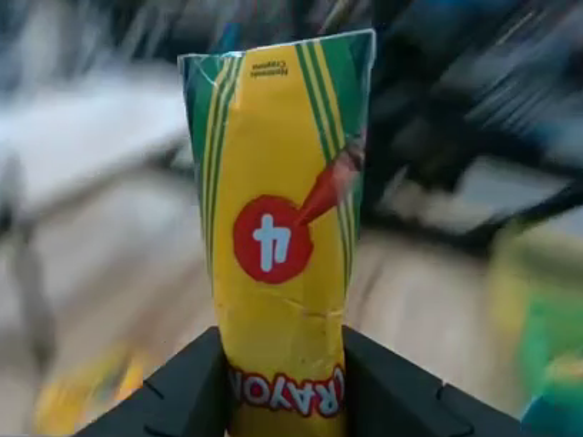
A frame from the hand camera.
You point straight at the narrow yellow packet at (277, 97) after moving 0.3cm left and 5.5cm up.
